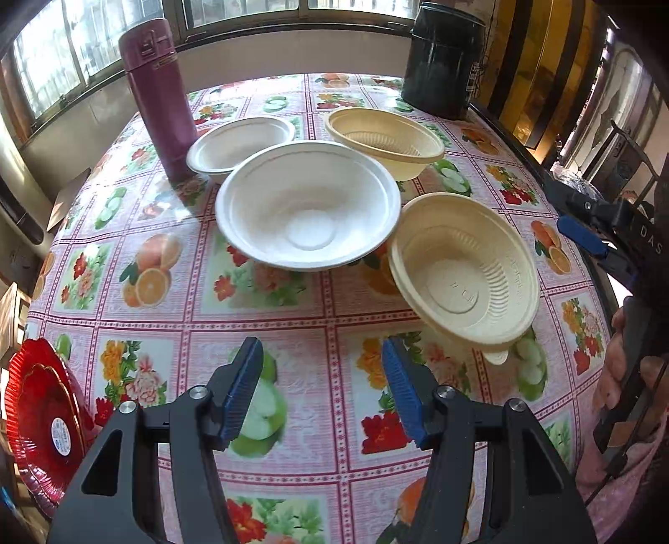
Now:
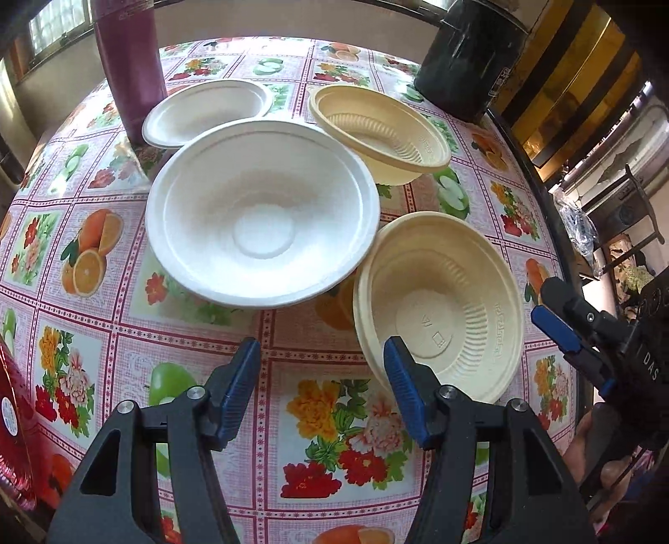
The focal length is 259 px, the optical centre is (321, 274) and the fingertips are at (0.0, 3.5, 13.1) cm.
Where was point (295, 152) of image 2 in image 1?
[324, 165]
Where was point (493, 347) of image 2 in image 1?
[514, 292]
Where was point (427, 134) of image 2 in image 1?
[422, 135]
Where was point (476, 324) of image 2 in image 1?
[497, 279]
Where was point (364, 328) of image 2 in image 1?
[408, 291]
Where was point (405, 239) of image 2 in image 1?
[420, 219]
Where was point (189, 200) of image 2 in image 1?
[245, 214]
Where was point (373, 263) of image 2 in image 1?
[398, 242]
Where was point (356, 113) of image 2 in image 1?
[362, 130]
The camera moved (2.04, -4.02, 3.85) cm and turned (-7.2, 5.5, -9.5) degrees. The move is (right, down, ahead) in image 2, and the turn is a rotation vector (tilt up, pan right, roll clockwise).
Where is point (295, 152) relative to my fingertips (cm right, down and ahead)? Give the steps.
Same point in image 1: (324, 165)
Lens distortion: small
Corrected for the turn = (324, 165) rotated by (7.2, -5.5, 9.5) degrees = (321, 124)
Disparity in y = 124 - 152 = -28 px
Pixels from centre = 124 - 274 = -150 px
Depth = (focal length * move down - pixels from centre * move ahead) / disparity = (259 * (-4.02) - (-150) * 3.85) / (-28) = (-1041.18 - (-577.5)) / (-28) = -463.68 / (-28) = 16.6 cm
Right of the camera ~ -1.8 cm
Down from the camera ~ -8.5 cm
From the fingertips = (right, down, depth) - fingertips = (-1.8, -8.5, 16.6) - (0.0, 3.5, 13.1) = (-1.8, -12.0, 3.5) cm
Is that point where the fingertips would close? no
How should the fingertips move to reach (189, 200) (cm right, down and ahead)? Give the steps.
Same point in image 1: (245, 214)
Lens distortion: too large to triangulate
Estimated depth ~ 15.5 cm
Right of the camera ~ -9.0 cm
Down from the camera ~ -5.0 cm
From the fingertips = (right, down, depth) - fingertips = (-9.0, -5.0, 15.5) - (0.0, 3.5, 13.1) = (-9.0, -8.5, 2.4) cm
Is that point where the fingertips would close? no
